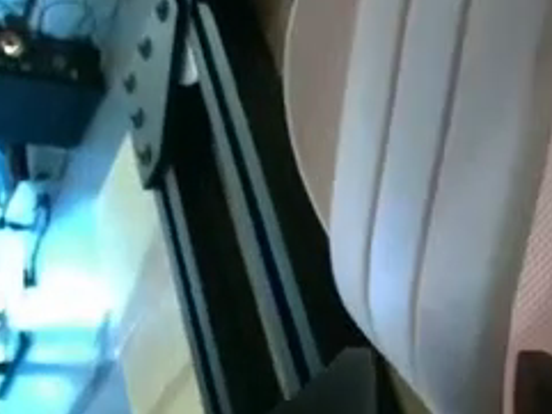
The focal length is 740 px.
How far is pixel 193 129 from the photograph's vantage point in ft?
0.95

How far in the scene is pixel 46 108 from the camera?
102.77 inches

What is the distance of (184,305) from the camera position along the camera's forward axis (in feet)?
0.89

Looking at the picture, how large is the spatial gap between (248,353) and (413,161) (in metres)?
0.16

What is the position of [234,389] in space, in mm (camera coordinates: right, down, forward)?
(-13, 60, 241)

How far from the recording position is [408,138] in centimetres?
10.5

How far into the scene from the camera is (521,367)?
9.6 centimetres

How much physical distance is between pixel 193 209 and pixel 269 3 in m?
0.08

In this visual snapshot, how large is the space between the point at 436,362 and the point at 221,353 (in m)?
0.15

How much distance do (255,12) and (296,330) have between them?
0.12m

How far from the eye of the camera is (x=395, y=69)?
0.349ft

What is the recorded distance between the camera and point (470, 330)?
9.6 cm

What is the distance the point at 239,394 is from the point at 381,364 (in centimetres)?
6.1

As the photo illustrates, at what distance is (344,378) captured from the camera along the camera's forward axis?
9.2 cm

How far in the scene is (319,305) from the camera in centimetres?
21.0

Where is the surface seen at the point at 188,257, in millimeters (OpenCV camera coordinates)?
(-30, 18, 271)

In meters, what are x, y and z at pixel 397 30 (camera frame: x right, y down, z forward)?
(0.017, -0.025, 0.106)
